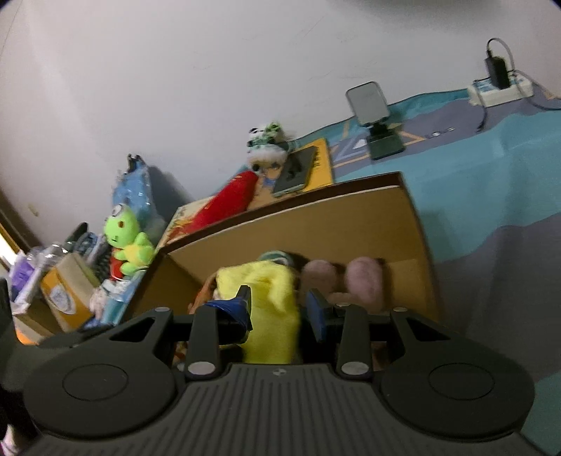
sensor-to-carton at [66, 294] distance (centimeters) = 55.2
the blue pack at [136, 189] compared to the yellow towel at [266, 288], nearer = yellow towel
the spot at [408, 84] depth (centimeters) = 47.2
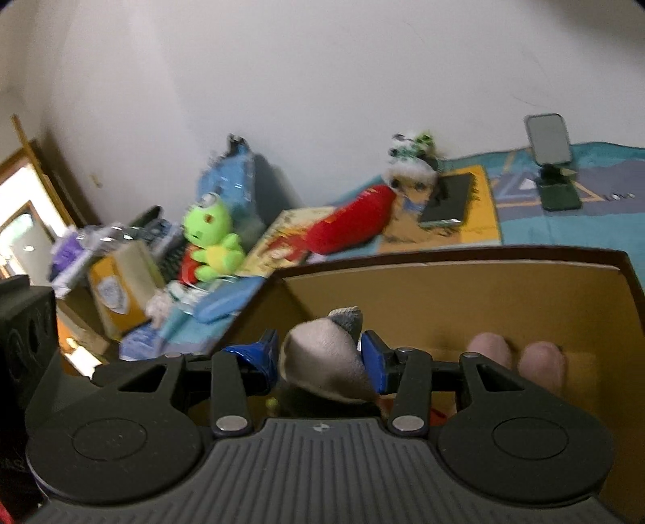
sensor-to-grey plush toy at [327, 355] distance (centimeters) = 12.0
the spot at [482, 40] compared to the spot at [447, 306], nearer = spot at [447, 306]
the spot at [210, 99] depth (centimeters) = 64.4
